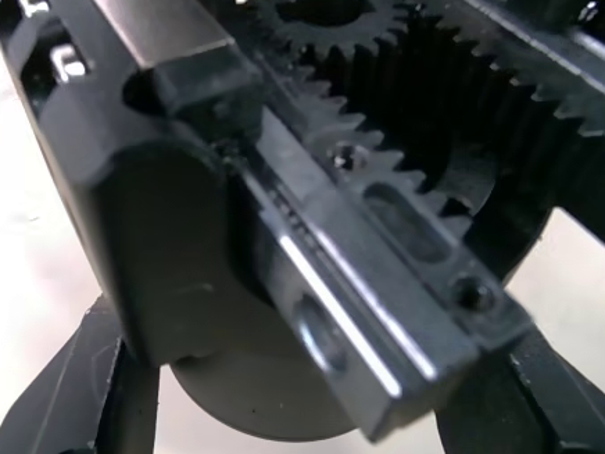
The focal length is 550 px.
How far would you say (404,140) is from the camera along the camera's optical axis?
0.072 metres

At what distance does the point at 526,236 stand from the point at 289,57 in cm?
3.5

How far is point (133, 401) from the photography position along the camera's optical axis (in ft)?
0.224

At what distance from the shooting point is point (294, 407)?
0.324 feet

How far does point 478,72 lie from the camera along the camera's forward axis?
0.209 feet

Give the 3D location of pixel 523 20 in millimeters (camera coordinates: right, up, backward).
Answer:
(25, 24, -66)

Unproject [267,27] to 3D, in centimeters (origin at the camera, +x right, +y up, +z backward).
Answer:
(-0.4, 2.3, -6.5)

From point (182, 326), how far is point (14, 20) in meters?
0.040

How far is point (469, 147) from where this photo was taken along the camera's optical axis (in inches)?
2.63

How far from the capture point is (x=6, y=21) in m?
0.060

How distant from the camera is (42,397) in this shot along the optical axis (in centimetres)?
6.2

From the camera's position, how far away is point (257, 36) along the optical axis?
0.204 ft

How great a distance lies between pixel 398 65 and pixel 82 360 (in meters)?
0.053

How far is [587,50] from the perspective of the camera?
0.066m

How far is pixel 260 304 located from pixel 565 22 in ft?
0.160

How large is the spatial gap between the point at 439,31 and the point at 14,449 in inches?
2.64

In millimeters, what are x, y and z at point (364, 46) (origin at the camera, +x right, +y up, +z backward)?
(7, 20, -64)
